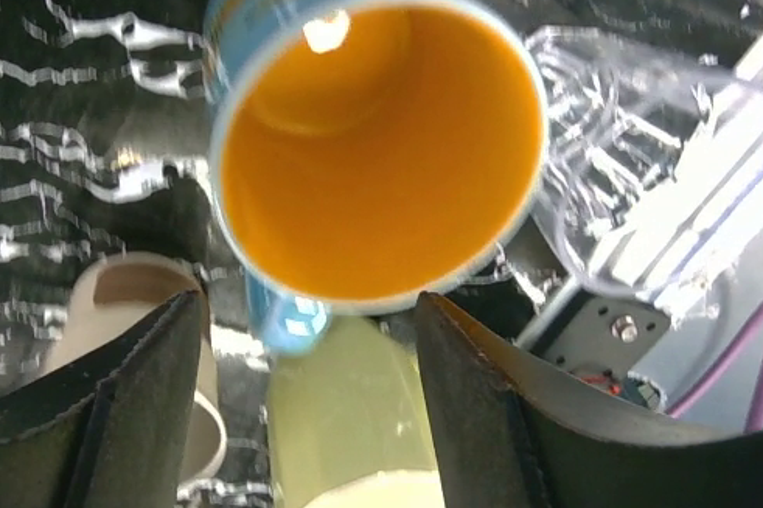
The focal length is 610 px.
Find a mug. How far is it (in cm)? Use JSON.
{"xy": [375, 159], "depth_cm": 23.0}
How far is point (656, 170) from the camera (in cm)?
30.7
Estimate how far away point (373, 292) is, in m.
0.17
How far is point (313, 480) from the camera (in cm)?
23.2
